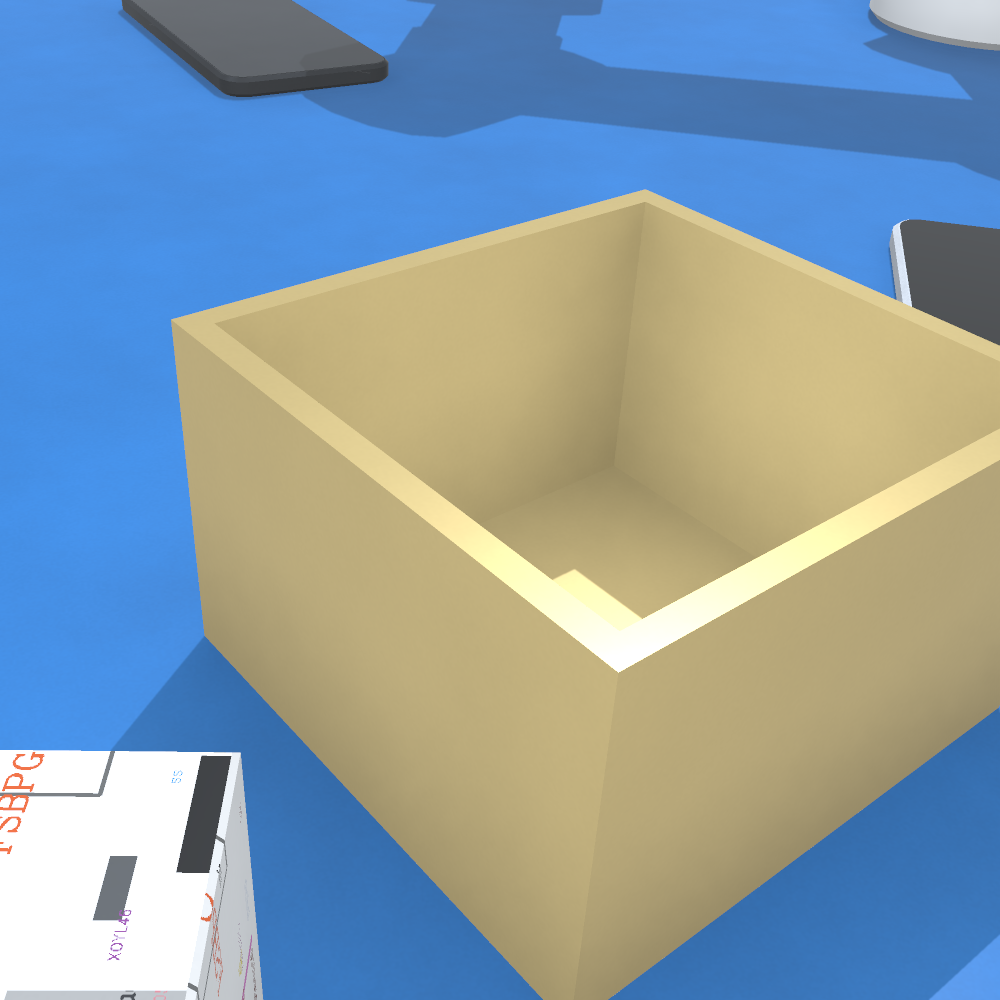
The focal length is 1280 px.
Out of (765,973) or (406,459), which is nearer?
(765,973)

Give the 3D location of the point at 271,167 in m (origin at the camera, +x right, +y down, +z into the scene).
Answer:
(-0.083, -0.121, 0.464)

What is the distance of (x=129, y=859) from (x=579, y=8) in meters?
0.63

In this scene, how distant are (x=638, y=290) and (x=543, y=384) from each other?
1.17 inches

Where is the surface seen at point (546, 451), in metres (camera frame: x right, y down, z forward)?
(0.010, -0.011, 0.285)

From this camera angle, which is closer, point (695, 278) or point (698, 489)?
point (695, 278)

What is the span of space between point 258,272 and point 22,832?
27.8cm

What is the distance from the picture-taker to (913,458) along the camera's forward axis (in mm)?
235

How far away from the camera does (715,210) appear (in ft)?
1.48

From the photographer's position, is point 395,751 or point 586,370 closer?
point 395,751

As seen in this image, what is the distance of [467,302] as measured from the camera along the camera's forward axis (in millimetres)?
247

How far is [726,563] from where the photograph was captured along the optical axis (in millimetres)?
274

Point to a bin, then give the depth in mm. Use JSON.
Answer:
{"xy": [634, 489], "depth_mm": 296}

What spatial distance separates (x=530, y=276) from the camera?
0.26m

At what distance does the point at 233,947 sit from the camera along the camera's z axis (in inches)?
5.62

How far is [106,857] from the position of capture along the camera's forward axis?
5.16 inches

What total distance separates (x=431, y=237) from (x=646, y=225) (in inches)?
6.36

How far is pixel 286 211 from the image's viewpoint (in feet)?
1.41
